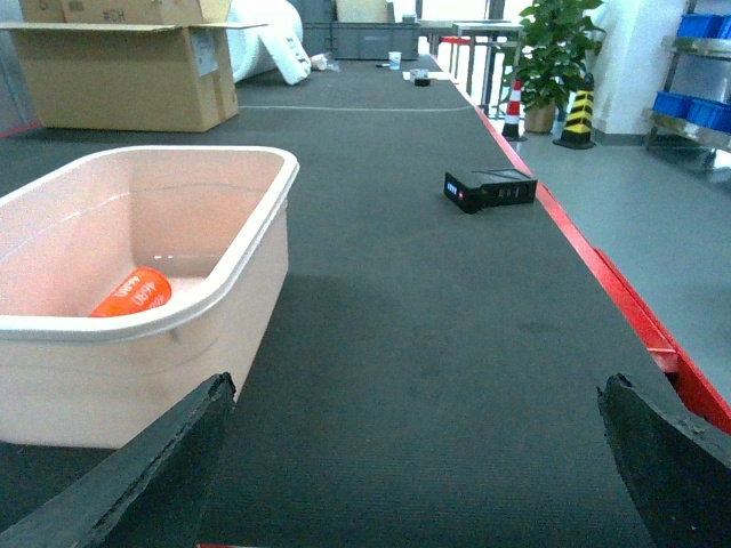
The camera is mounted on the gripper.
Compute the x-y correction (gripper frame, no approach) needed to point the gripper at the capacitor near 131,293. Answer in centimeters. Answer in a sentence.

The alignment correction needed for the capacitor near 131,293 in the gripper's own frame is 26.2 cm left and 17.3 cm down.

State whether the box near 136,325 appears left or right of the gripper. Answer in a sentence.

For alignment with the box near 136,325, the direction of travel is left.

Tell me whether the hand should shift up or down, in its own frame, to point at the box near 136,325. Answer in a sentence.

In the gripper's own frame, pointing straight at the box near 136,325 requires the gripper to move down.

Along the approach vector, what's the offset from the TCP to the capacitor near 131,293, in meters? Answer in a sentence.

The capacitor near 131,293 lies ahead of the gripper tips, along the gripper axis, by 0.320 m.

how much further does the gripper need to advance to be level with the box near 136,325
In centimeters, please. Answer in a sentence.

The axial distance from the jaws to the box near 136,325 is 11.4 cm.

